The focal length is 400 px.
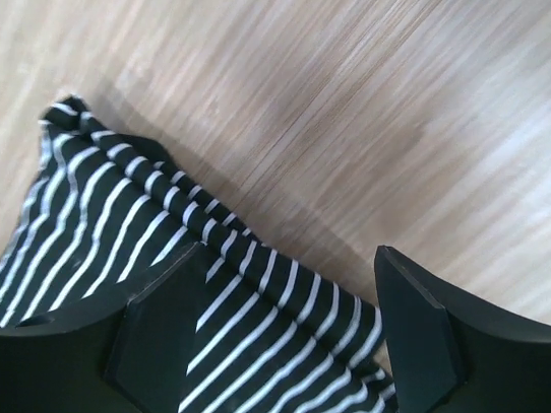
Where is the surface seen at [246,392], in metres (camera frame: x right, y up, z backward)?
(-0.012, -0.078, -0.167)

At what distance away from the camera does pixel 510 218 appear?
0.462 feet

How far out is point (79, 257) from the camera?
184 mm

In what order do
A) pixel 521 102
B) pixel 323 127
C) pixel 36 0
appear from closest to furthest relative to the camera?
pixel 521 102, pixel 323 127, pixel 36 0

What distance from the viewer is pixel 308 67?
0.501ft

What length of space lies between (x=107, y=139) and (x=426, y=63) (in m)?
0.128

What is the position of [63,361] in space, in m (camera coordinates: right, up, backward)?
(-0.033, -0.024, -0.062)

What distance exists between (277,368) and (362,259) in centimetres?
5.6

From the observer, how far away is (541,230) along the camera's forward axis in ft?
0.454

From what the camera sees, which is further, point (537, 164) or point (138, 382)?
point (537, 164)

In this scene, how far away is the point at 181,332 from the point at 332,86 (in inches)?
4.04

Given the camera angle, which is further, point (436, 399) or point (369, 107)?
point (369, 107)

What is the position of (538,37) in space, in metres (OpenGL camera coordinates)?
(0.086, 0.056, -0.125)

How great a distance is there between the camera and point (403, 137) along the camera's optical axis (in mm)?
147

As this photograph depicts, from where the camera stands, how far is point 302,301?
153 mm

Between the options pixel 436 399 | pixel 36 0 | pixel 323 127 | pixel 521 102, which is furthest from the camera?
pixel 36 0

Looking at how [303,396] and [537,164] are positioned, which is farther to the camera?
[303,396]

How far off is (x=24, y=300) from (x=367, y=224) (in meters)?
0.171

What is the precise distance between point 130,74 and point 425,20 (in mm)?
125

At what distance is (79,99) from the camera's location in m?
0.173

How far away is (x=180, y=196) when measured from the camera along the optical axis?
6.38 inches

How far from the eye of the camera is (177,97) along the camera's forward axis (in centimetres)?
17.5

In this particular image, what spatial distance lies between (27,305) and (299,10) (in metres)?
0.187
